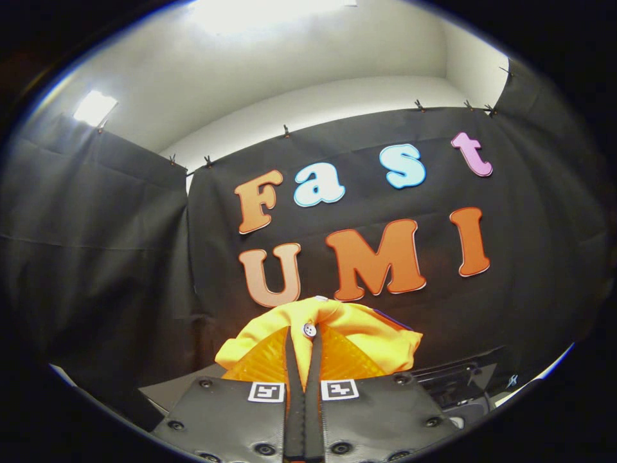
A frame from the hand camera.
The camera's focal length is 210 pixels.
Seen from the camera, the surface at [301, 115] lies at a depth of 1280 millimeters.
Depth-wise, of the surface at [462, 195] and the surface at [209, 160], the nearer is the surface at [462, 195].
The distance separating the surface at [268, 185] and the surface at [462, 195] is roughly 933 millimeters.
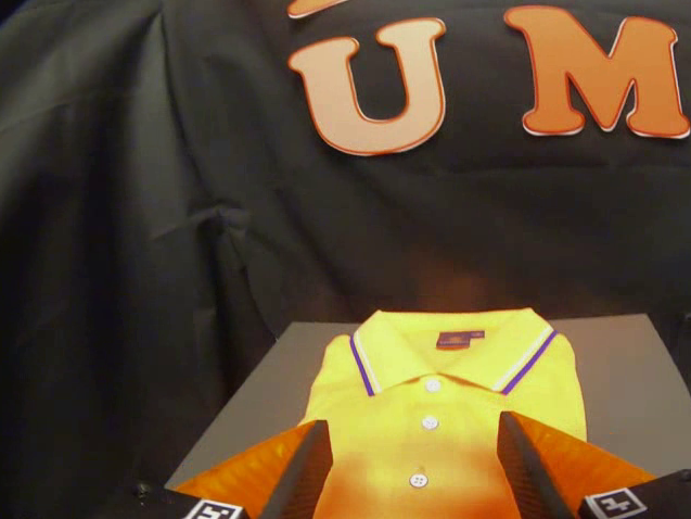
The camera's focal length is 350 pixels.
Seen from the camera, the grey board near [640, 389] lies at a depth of 200 millimeters.
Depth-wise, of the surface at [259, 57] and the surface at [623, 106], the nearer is the surface at [623, 106].
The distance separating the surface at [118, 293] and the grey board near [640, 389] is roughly 819 millimeters.
